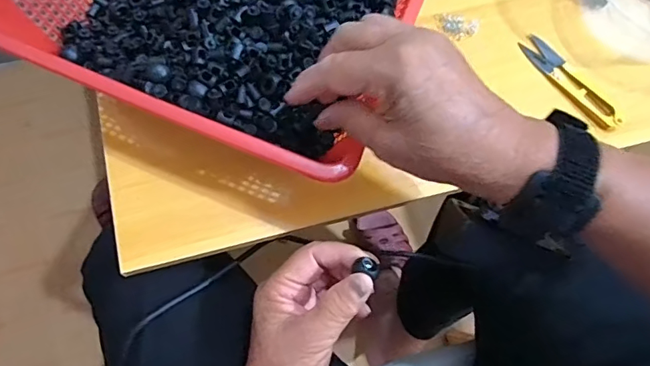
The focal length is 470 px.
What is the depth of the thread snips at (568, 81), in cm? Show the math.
Opposite edges: (526, 38), (617, 125)
True size ≈ 11.1 cm
Size in pixels = √((617 − 526)² + (125 − 38)²) = 126 px
Distance = focal length × true size / size in pixels = 470 × 11.1 / 126 = 41.4 cm
